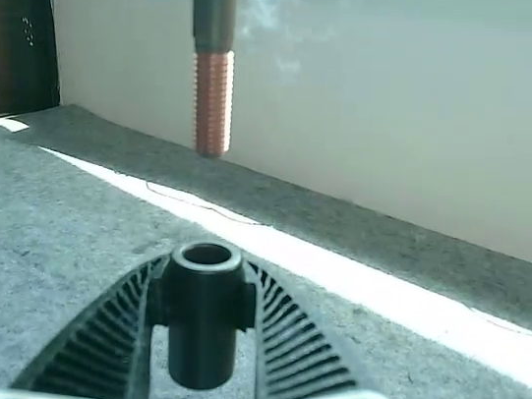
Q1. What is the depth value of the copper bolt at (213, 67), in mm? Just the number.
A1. 104

